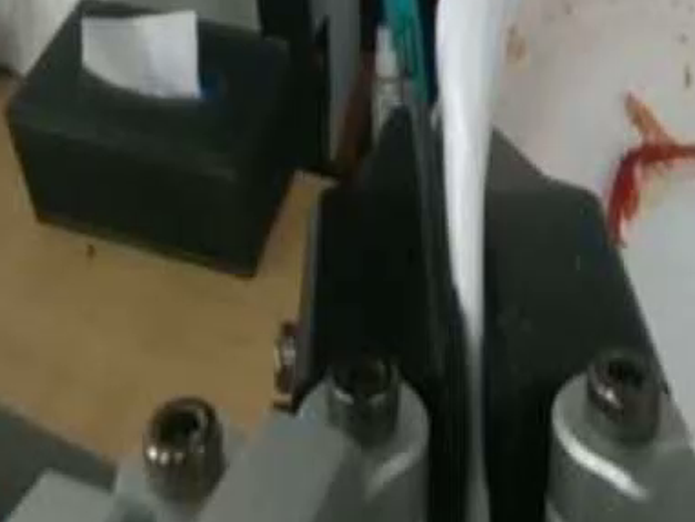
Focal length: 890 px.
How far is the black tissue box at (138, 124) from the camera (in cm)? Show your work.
Physical span ≈ 22.2 cm
Edges: (17, 92), (292, 165)
Span in the image = √((292 − 17)² + (165 − 92)²) = 285 px
Distance from the camera = focal length × physical span ÷ span in the image = 890 × 22.2 ÷ 285 = 69.3 cm
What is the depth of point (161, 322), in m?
0.689
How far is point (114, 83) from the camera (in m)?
0.708
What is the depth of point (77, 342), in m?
0.682
